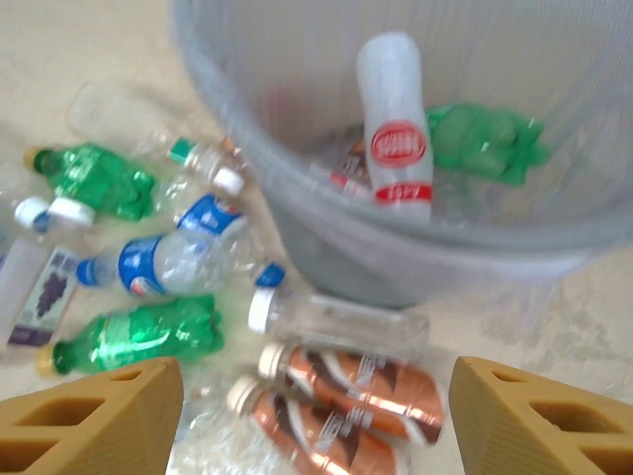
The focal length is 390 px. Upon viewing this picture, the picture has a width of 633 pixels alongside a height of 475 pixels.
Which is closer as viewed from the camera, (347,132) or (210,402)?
(210,402)

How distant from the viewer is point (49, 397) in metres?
0.071

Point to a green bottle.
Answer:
(485, 143)

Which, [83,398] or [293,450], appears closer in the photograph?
[83,398]

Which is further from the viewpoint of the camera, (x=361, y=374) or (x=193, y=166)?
(x=193, y=166)

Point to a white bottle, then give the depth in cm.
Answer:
[394,129], 31.1 cm

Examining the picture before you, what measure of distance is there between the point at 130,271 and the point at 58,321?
0.115 m

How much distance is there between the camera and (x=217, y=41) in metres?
0.169

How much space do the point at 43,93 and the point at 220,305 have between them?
0.364 meters

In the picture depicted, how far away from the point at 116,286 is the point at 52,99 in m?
0.289

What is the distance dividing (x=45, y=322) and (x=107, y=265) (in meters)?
0.082

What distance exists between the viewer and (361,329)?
0.344 meters

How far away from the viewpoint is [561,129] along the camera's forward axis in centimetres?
26.0

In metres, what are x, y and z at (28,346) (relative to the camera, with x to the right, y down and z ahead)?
(-0.261, 0.102, 0.352)

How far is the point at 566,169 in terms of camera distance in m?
0.262

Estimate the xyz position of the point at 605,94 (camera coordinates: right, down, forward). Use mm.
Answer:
(169, -81, 224)

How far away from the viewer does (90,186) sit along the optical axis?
1.316ft

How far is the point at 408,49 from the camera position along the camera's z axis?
0.318 m

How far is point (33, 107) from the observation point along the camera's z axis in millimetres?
482
